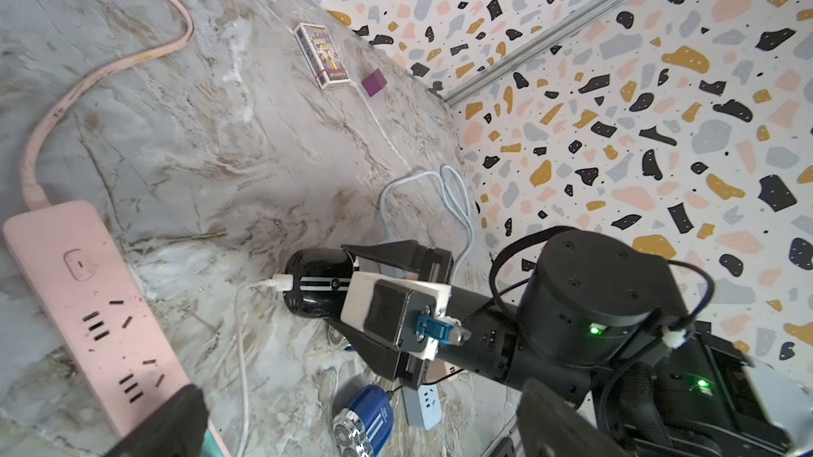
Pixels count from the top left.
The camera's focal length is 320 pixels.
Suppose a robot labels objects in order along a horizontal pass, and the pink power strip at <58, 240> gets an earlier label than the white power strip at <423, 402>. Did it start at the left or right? left
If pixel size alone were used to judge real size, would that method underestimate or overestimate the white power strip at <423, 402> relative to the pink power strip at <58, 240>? underestimate
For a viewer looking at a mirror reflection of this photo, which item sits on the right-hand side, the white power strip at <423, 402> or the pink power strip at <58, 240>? the pink power strip
